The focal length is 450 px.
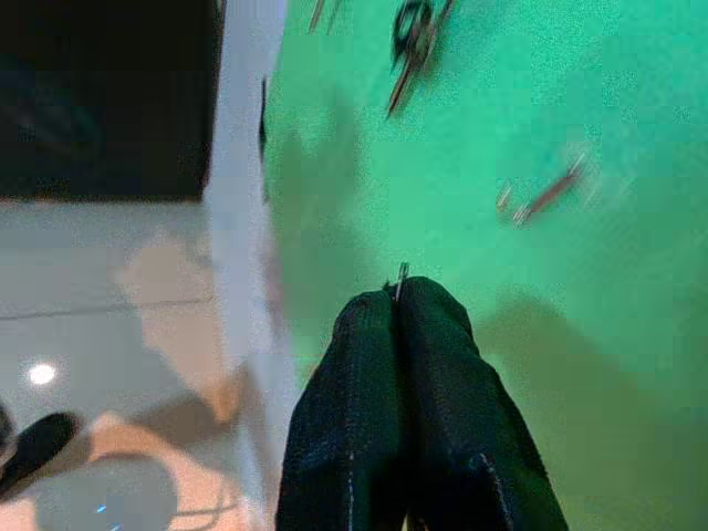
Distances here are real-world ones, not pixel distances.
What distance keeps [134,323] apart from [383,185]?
2.630 ft

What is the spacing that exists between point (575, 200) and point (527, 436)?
0.277 feet

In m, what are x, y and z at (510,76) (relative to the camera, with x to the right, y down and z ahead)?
(0.052, -0.062, 0.146)

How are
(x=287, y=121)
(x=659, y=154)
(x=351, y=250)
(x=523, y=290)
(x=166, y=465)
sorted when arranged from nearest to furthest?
1. (x=659, y=154)
2. (x=523, y=290)
3. (x=351, y=250)
4. (x=287, y=121)
5. (x=166, y=465)

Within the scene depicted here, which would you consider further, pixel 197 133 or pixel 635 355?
pixel 197 133

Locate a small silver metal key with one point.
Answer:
[403,273]

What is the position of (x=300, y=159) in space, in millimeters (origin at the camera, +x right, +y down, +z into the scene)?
(-42, -83, 357)

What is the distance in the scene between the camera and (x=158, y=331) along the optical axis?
0.881m

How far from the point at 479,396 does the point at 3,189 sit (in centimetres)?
107.8

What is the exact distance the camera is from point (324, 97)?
298 mm

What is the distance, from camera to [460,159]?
0.566 ft

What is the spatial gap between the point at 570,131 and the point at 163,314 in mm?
898

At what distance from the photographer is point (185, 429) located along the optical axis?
82.3cm

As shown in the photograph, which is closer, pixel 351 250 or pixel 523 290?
pixel 523 290

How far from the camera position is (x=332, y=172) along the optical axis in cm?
29.4

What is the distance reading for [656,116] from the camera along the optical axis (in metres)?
0.106

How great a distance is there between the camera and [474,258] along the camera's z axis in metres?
0.168

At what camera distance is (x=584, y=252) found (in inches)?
4.90
